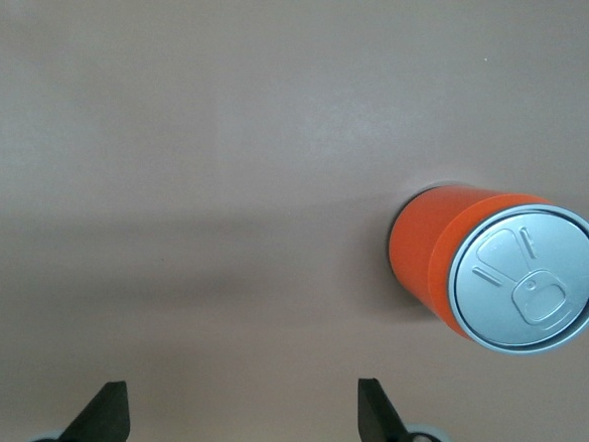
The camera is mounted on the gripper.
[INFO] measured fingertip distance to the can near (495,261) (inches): 13.7
